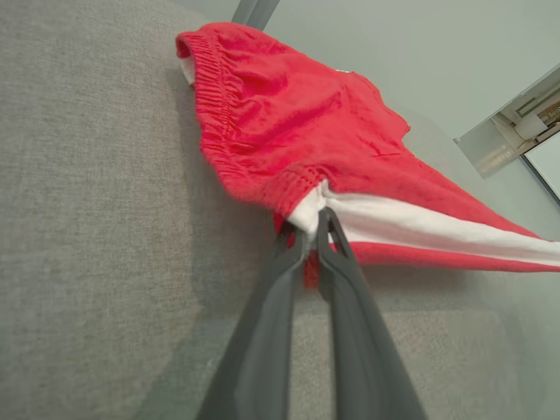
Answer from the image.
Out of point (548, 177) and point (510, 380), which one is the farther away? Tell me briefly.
Between point (548, 177) and point (510, 380), the object deeper in the scene is point (548, 177).
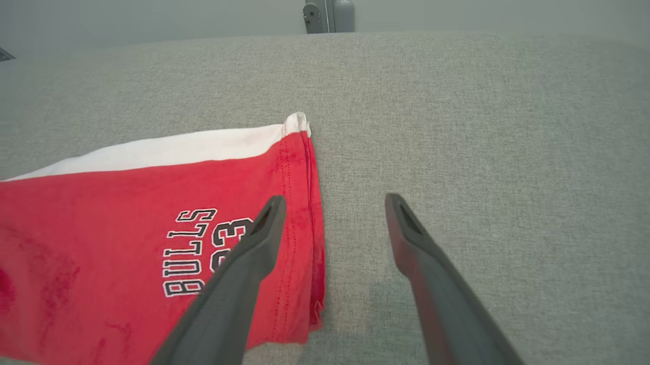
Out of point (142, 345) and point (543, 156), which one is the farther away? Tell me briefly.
Between point (142, 345) and point (543, 156), the object deeper in the scene is point (543, 156).
